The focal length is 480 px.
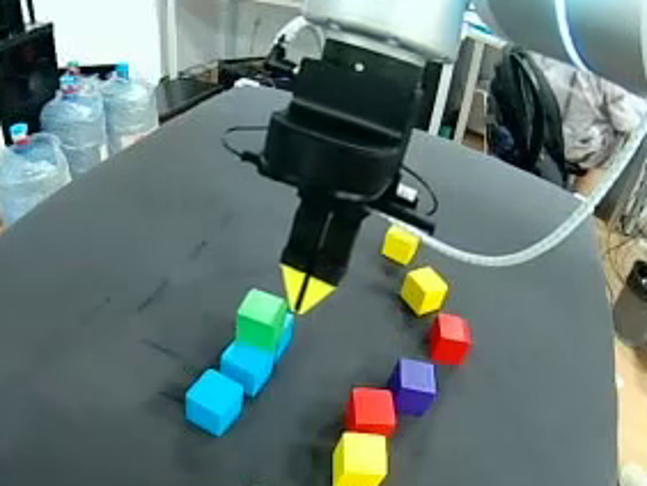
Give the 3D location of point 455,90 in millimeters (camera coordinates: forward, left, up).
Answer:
(2681, -807, 900)

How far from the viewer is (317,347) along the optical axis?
40.4 centimetres

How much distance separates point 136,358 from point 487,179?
0.606m

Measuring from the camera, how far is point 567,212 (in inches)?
29.07

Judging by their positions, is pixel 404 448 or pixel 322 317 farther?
pixel 322 317

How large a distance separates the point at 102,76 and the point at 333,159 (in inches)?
82.97

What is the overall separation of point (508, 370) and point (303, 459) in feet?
0.737

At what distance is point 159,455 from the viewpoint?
11.54 inches

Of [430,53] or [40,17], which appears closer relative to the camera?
[430,53]

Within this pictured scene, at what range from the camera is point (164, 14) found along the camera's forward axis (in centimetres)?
268.0

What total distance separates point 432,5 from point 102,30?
261.2 cm

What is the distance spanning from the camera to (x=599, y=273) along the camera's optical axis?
0.613 metres

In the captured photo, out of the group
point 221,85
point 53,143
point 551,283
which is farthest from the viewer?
point 221,85

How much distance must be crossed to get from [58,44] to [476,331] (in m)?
2.428

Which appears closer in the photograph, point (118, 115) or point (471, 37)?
point (118, 115)

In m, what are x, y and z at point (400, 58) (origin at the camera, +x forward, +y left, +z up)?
(0.264, -0.049, 0.106)

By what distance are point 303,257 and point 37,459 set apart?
0.237 meters

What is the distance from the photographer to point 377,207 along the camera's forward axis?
307 mm

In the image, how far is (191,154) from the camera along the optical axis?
2.115 feet

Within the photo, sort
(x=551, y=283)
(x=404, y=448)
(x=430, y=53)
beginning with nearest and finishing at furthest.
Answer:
1. (x=430, y=53)
2. (x=404, y=448)
3. (x=551, y=283)

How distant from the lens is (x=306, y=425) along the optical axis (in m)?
0.340

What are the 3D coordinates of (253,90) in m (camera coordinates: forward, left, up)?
(0.896, 0.119, 0.296)

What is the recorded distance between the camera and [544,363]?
446 mm
